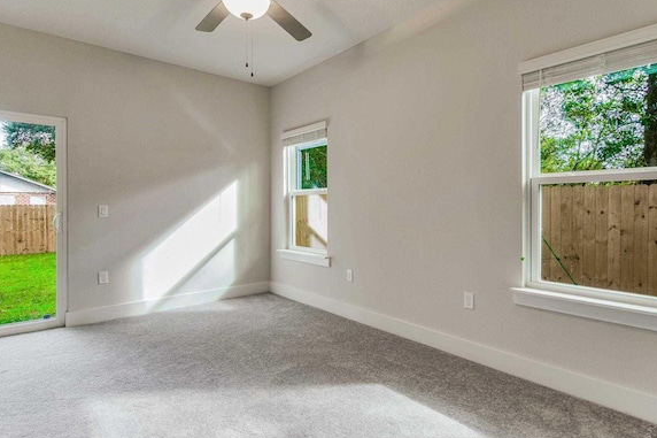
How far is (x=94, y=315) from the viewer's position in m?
3.72

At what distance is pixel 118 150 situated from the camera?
386cm

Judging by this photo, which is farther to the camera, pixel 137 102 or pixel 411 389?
pixel 137 102

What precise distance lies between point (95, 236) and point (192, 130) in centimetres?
151

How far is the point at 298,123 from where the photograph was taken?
175 inches

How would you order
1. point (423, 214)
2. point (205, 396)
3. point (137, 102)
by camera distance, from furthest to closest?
point (137, 102)
point (423, 214)
point (205, 396)

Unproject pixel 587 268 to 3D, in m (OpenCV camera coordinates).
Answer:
(1.60, 0.30, 2.23)

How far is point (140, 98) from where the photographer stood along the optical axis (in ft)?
13.0

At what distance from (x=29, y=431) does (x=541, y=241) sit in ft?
10.1

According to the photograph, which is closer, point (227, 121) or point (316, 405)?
point (316, 405)

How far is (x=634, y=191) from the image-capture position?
203 cm

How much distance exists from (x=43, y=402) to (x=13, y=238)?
73.9 inches

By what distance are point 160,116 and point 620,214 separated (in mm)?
4184

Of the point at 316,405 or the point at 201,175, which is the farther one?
the point at 201,175

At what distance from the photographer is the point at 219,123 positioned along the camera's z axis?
453 centimetres

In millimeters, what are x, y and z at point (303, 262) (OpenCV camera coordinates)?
(-284, 512, 4372)

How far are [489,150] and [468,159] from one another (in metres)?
0.18

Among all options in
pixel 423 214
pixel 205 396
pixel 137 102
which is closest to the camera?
pixel 205 396

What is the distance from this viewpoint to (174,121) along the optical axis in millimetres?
4196

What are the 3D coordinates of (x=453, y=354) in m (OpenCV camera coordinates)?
(0.95, 1.03, 2.79)

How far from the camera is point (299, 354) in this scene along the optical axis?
112 inches

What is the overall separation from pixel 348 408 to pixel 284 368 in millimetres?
680

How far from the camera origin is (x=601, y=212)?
2.16 meters
